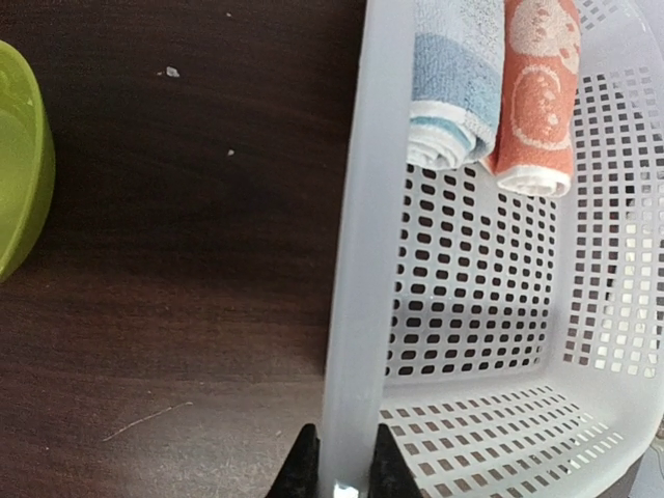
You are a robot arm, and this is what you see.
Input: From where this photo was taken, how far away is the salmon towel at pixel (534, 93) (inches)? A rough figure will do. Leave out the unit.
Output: 6
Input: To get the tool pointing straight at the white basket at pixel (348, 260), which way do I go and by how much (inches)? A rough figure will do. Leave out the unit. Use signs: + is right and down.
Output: (+0, -2)
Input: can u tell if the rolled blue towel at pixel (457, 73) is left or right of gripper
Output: right
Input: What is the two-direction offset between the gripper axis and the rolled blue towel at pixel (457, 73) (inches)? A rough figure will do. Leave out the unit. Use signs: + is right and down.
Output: (+2, -4)
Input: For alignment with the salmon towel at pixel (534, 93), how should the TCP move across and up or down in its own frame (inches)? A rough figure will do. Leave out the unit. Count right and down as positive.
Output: (+4, -4)
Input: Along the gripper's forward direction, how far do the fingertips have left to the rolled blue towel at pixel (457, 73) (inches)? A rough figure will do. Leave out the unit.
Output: 3
